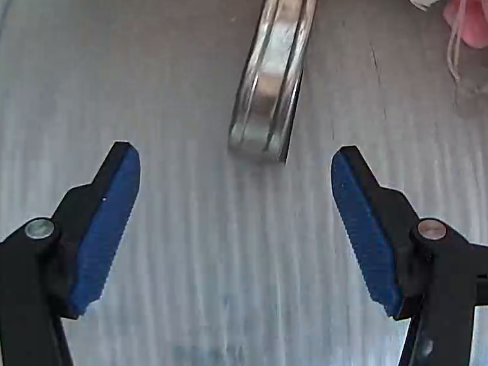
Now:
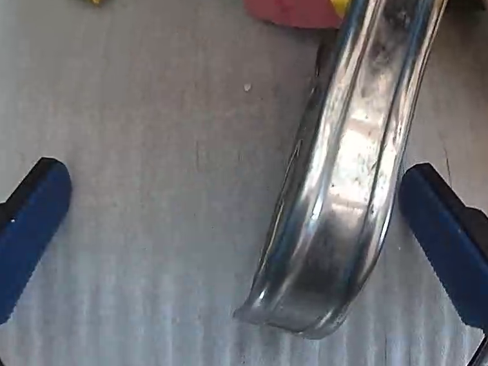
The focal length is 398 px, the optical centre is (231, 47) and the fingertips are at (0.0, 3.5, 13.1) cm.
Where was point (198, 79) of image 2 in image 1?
[202, 15]
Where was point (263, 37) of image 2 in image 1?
out of view
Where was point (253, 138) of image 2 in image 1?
[238, 44]
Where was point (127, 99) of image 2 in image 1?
[158, 36]
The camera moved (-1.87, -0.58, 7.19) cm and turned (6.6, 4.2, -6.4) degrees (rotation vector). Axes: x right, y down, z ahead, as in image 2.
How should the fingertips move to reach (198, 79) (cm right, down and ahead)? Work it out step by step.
Same point in image 1: (202, 15)
Lens distortion: small
Corrected for the turn = (202, 15) rotated by (-6.6, -4.2, 6.4) degrees = (174, 56)
Parallax in x = 174 - 198 = -24 px
Pixels from centre = 174 - 231 = -57 px
Depth = (focal length * move right - pixels from centre * move ahead) / parallax = (398 * (-1.87) - (-57) * 7.19) / (-24) = (-744.26 - (-409.83)) / (-24) = -334.43 / (-24) = 13.9 cm
Right of the camera = (x - centre x) * depth / focal length = (198 - 231) * 13.9 / 398 = -1.2 cm
Down from the camera = (y - centre y) * depth / focal length = (79 - 47) * 13.9 / 398 = 1.1 cm
From the fingertips = (right, down, depth) - fingertips = (-1.2, 1.1, 13.9) - (0.0, 3.5, 13.1) = (-1.2, -2.4, 0.8) cm
Is that point where the fingertips would close? no
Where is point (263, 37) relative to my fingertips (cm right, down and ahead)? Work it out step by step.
Same point in image 1: out of view, so can't triangulate
Depth by eye ≈ 13.8 cm
Right of the camera = (x - centre x) * depth / focal length = (263 - 231) * 13.8 / 398 = 1.1 cm
Down from the camera = (y - centre y) * depth / focal length = (37 - 47) * 13.8 / 398 = -0.3 cm
From the fingertips = (right, down, depth) - fingertips = (1.1, -0.3, 13.8) - (0.0, 3.5, 13.1) = (1.1, -3.8, 0.7) cm
Is that point where the fingertips would close? no
